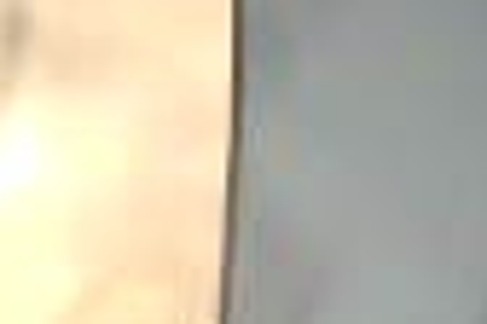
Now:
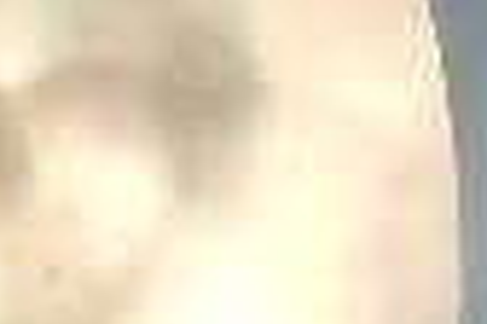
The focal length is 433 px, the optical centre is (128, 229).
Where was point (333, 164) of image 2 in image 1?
out of view
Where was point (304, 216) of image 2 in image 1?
out of view
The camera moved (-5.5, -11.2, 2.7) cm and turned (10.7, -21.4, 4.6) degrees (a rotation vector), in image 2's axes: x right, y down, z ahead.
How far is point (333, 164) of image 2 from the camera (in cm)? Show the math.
Same point in image 1: out of view, so can't triangulate
Depth: about 26.2 cm
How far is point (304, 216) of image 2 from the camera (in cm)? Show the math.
Same point in image 1: out of view, so can't triangulate
Depth: about 26.6 cm
